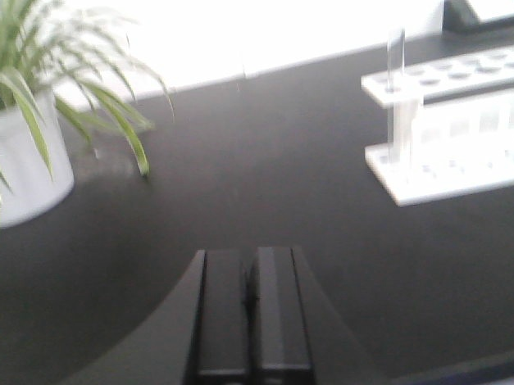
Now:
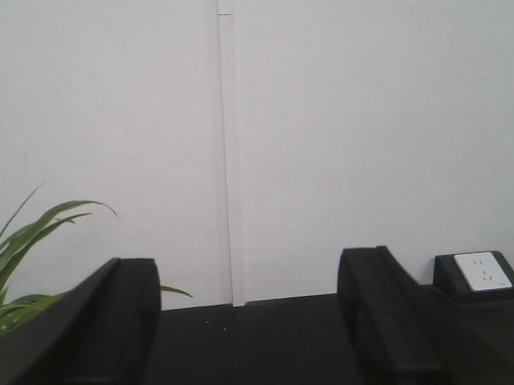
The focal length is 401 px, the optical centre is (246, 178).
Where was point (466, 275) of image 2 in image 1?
[472, 6]
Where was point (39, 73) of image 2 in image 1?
out of view
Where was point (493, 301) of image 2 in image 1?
[500, 29]
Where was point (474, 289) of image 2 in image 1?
[480, 19]
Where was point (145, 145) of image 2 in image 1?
out of view
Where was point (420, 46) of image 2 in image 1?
out of view
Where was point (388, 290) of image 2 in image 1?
on the gripper
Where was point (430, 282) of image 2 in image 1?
[439, 27]
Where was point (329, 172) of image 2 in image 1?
out of view
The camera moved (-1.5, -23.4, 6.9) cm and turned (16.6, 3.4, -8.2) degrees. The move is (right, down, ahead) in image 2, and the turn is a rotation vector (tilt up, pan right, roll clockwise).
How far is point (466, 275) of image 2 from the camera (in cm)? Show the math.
In image 1: (472, 6)
Lens distortion: small
Without the rotation = (472, 6) rotated by (-16.6, -3.4, 8.2) degrees = (441, 163)
Disparity in y = 163 - 275 = -112 px
Pixels from centre = 163 - 178 = -15 px
Depth = (focal length * move down - pixels from centre * move ahead) / disparity = (401 * (-23.4) - (-15) * 6.9) / (-112) = (-9383.4 - (-103.5)) / (-112) = -9279.9 / (-112) = 82.9 cm
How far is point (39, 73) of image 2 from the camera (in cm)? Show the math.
In image 1: out of view, so can't triangulate
Depth by eye ~ 71.1 cm
